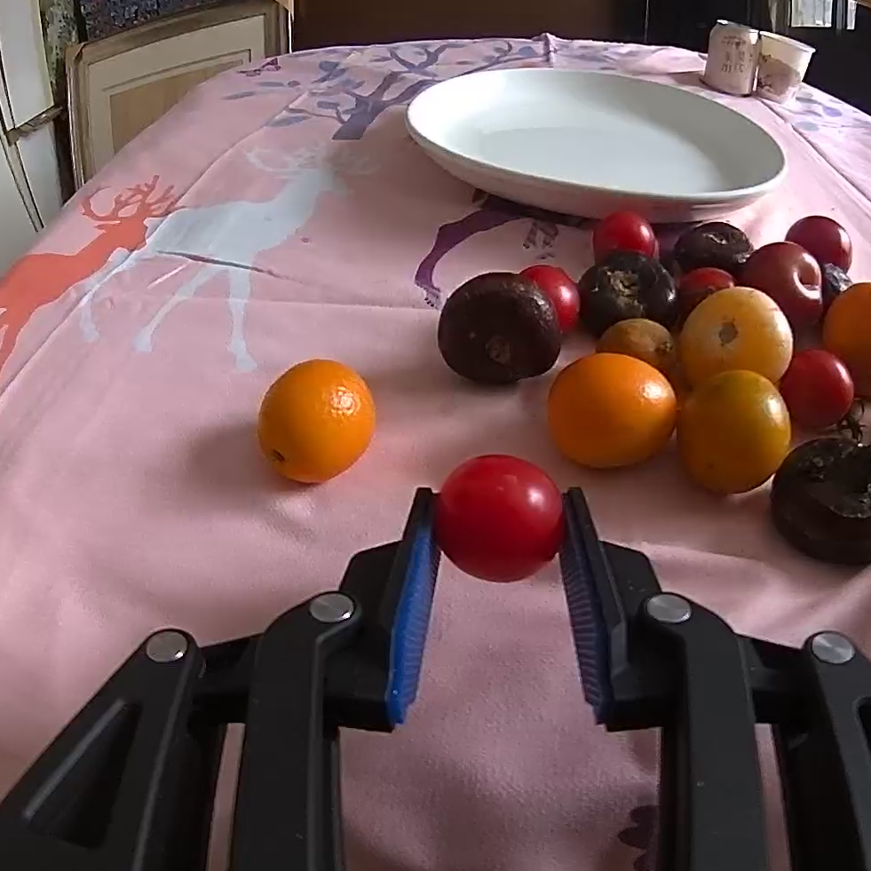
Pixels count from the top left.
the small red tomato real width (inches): 1.0
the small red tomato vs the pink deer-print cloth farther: pink deer-print cloth
